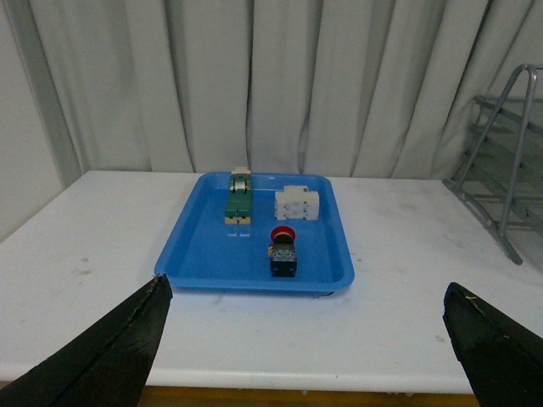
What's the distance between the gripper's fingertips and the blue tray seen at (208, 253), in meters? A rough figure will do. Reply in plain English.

The distance separating the blue tray seen at (208, 253) from the fingertips is 0.43 m.

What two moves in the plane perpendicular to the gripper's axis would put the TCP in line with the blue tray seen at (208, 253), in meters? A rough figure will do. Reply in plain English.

To center the blue tray seen at (208, 253) on the tool axis, the gripper moves 0.10 m to the left and 0.25 m down.

